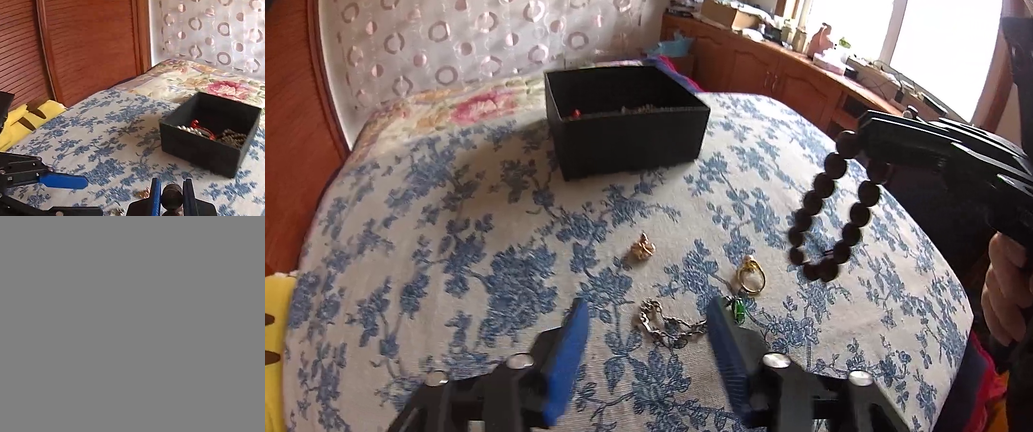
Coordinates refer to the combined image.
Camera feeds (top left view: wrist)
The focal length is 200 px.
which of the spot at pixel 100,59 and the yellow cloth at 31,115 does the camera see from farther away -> The spot at pixel 100,59
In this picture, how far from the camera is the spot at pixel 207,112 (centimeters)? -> 36cm
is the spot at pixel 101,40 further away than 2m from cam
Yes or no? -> No
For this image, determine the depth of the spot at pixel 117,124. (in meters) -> 0.42m
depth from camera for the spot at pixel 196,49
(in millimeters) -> 2148mm
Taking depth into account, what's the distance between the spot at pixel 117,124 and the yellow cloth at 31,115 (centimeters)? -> 45cm
